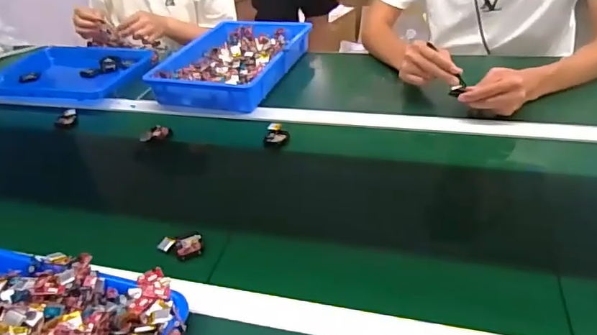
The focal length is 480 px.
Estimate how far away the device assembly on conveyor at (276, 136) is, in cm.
86.2
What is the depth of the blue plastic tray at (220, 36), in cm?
110.5
